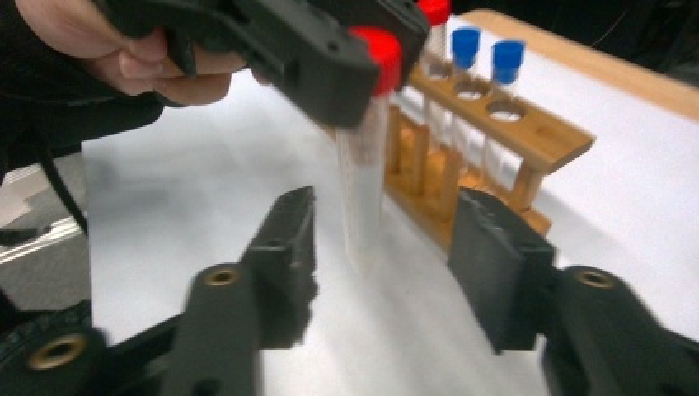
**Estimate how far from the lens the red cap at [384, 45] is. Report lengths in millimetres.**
About 97 millimetres

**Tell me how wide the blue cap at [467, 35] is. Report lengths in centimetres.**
About 1.5 centimetres

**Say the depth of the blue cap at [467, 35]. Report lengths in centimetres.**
About 20.4 centimetres

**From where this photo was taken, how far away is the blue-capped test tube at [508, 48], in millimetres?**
About 189 millimetres

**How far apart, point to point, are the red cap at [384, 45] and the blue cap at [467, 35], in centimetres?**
About 13.2 centimetres

